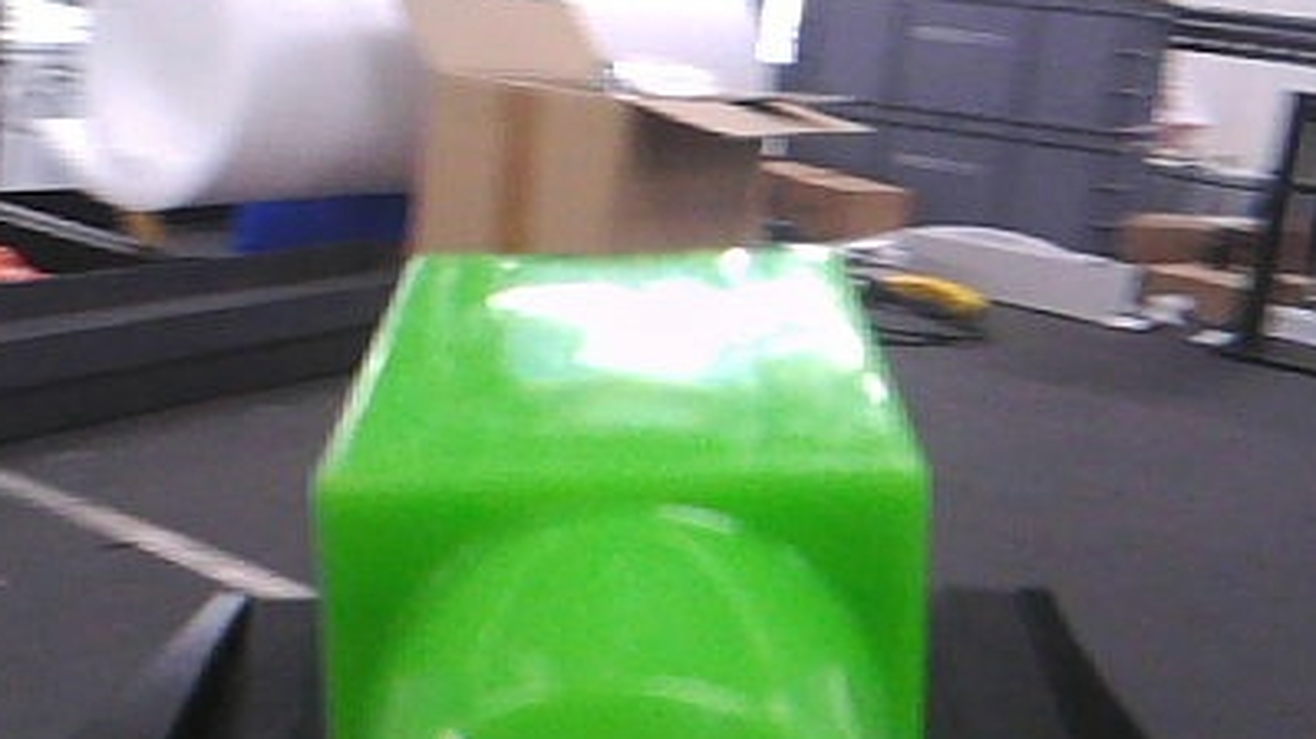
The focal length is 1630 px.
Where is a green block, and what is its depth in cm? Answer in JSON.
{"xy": [625, 671], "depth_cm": 8.8}
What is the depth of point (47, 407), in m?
1.111
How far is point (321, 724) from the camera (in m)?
0.115
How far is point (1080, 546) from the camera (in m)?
1.247
